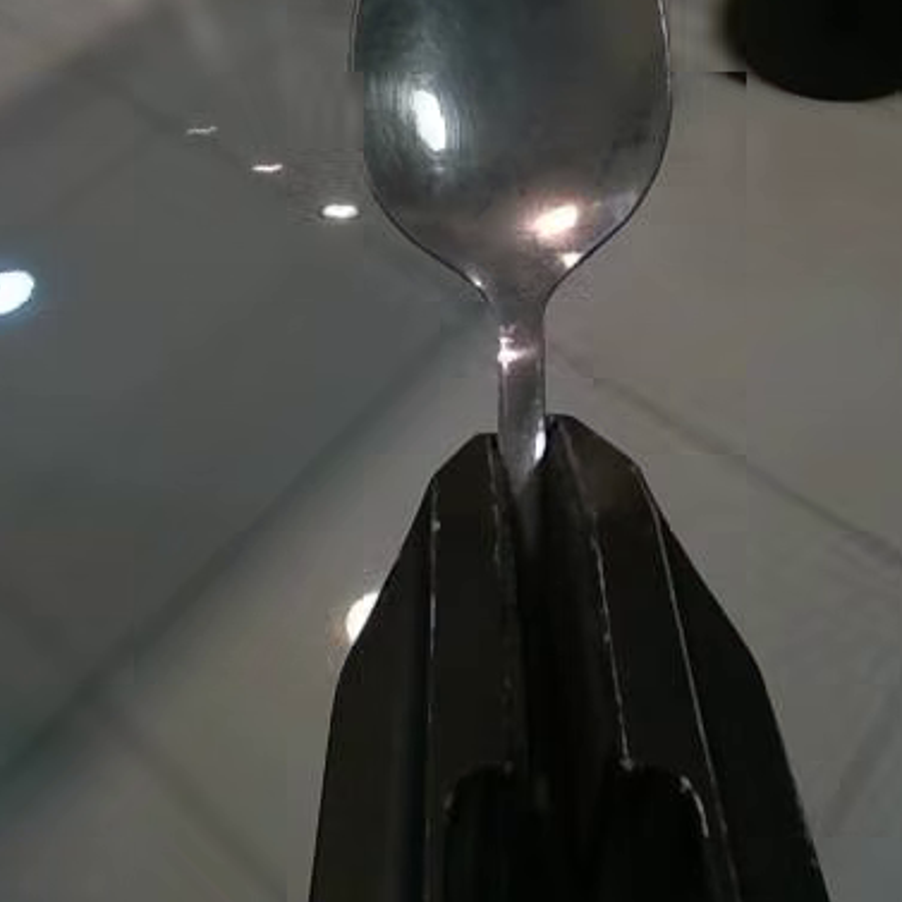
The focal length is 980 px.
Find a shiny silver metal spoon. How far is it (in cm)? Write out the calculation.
Pixel: (513, 46)
Edges: (367, 161), (665, 129)
Apparent size = √((665 - 367)² + (161 - 129)²) = 300 px
Physical size ≈ 4.0 cm
Depth = focal length · physical size / apparent size = 980 · 4.0 / 300 = 13.1 cm
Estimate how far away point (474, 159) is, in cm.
11.9
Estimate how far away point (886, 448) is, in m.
0.92
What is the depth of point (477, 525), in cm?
8.3
